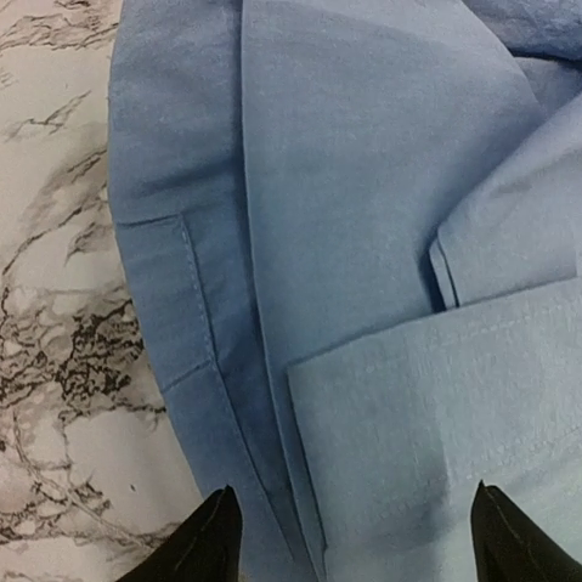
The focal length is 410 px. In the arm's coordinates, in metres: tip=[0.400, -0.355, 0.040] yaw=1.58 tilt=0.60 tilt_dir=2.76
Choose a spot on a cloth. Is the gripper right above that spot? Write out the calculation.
Cloth: pixel (411, 244)
Spot straight below the gripper: (345, 495)
Gap right in the image ≈ 0.019 m
Gap up in the image ≈ 0.069 m
Image right, in the arm's axes = (cos(yaw), sin(yaw)) = (cos(1.58), sin(1.58)) = (-0.009, 1.000)
Image up, in the arm's axes = (-sin(yaw), cos(yaw)) = (-1.000, -0.009)
Move = gap right × image right + gap up × image up = 0.019 × (-0.009, 1.000) + 0.069 × (-1.000, -0.009) = (-0.069, 0.018) m
New position = tip + move = (0.400, -0.355) + (-0.069, 0.018) = (0.331, -0.337) m
Distance to move = √((-0.069)² + 0.018²) = 0.071 m
Lined up (within 0.02 m)? 0.071 ≥ 0.02, so no
